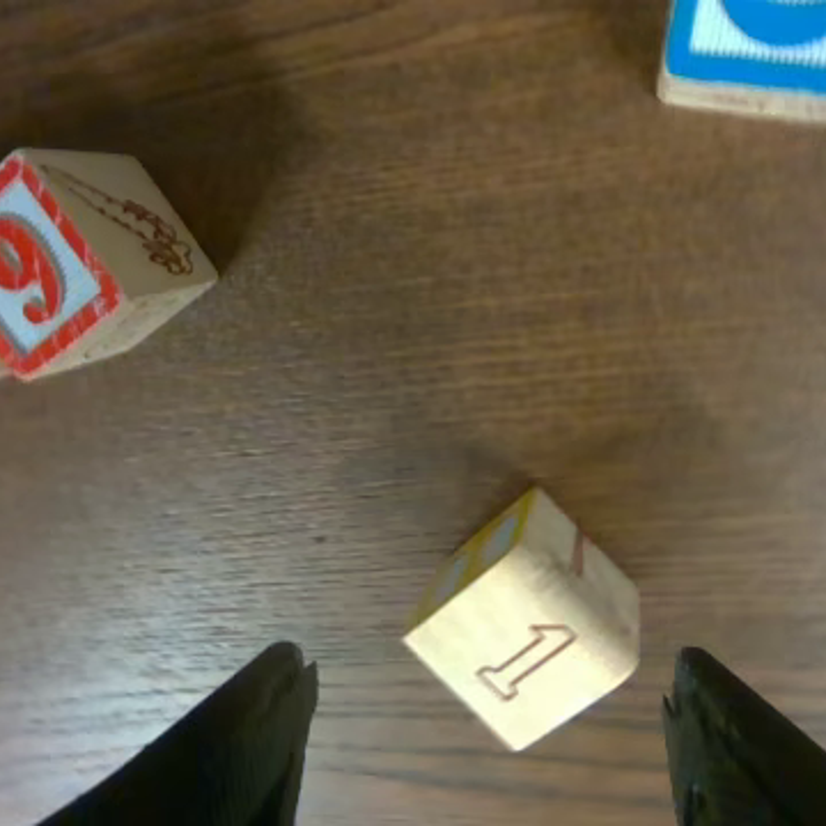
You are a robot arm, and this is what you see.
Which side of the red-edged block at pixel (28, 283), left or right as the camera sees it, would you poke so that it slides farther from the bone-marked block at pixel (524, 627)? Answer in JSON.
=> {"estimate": "right"}
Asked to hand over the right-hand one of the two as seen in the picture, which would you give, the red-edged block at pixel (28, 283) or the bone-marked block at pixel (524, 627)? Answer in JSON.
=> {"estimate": "the bone-marked block"}
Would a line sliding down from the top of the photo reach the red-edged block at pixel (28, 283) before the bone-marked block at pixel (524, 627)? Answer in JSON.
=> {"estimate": "yes"}
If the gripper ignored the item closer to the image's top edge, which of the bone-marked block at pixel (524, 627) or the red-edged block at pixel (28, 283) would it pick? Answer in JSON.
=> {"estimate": "the bone-marked block"}
